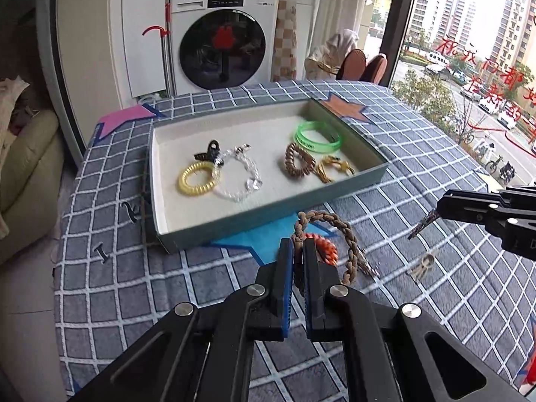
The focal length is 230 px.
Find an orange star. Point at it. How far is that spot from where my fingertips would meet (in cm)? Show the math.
Where the fingertips would meet: pixel (298, 246), depth ≈ 13.1 cm
Orange star: pixel (338, 105), depth ≈ 48.8 cm
Forward = object depth − fingertip depth = 48.8 − 13.1 = 35.7 cm
Right of the fingertips ≈ 8.9 cm
Down from the fingertips ≈ -21.2 cm
Straight-line distance = √(forward² + right² + down²) = √(35.7² + 8.9² + (-21.2)²) = 42.5 cm
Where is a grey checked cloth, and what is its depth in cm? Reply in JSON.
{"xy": [128, 303], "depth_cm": 15.4}
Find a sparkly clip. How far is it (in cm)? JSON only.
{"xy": [432, 216], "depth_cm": 17.5}
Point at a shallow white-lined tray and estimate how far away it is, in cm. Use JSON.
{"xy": [276, 122], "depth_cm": 39.3}
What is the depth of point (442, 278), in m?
0.215
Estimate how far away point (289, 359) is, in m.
0.150
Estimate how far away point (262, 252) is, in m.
0.222
